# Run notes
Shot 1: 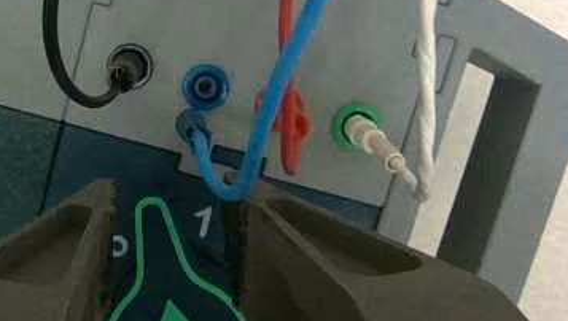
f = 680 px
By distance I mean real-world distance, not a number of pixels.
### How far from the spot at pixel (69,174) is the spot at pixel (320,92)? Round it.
8cm.

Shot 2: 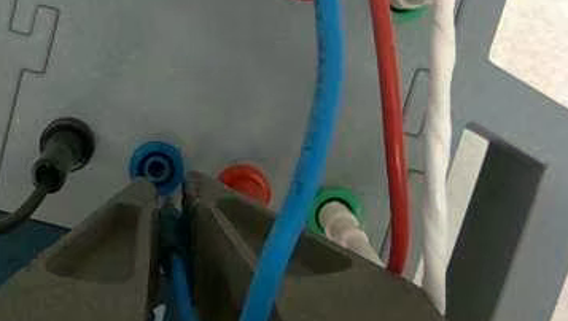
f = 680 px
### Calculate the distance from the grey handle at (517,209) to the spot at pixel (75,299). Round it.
14cm.

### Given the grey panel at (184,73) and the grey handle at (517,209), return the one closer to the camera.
The grey panel.

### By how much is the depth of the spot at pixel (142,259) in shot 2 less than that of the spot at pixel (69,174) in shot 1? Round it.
10cm.

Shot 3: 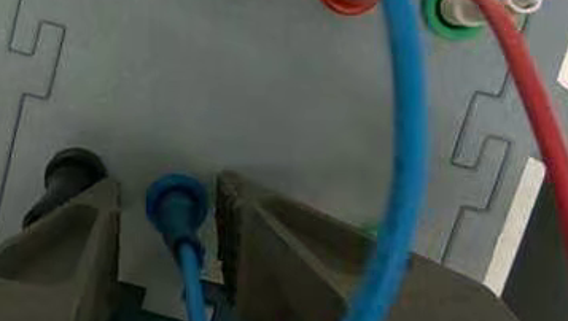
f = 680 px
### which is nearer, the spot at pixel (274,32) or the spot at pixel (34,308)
The spot at pixel (34,308).

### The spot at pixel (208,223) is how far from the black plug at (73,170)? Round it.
3cm.

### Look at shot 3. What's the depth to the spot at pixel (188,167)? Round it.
15cm.

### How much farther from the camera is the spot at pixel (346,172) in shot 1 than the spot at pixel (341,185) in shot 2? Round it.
3cm.

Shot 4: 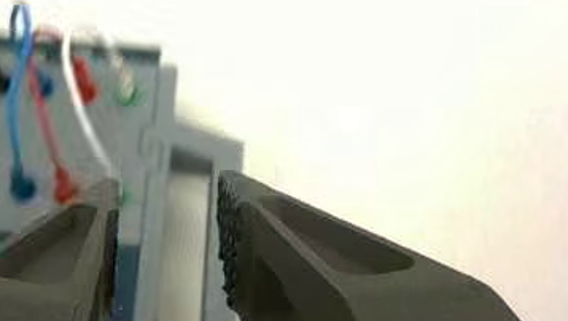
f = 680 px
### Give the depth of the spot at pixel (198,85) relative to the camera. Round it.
45cm.

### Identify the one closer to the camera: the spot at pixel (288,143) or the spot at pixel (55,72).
The spot at pixel (55,72).

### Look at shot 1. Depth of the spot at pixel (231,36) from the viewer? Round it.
20cm.

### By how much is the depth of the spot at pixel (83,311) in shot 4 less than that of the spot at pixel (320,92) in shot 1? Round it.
12cm.

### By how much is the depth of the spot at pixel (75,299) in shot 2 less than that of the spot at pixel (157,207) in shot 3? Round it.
7cm.

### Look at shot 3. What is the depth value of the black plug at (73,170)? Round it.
14cm.

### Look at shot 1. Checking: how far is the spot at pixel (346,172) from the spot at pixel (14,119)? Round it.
10cm.

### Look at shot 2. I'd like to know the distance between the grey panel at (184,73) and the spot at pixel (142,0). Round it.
2cm.

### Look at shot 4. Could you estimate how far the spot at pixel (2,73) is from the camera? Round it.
33cm.

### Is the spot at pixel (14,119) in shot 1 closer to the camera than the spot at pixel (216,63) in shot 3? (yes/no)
No.

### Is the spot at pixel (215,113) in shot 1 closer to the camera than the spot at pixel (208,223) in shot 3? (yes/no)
No.

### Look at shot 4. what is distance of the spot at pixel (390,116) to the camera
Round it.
47cm.

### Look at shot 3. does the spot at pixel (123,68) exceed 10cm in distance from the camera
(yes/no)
Yes.

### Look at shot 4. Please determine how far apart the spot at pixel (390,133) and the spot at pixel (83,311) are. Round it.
40cm.

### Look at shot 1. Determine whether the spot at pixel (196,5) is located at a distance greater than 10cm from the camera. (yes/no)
Yes.

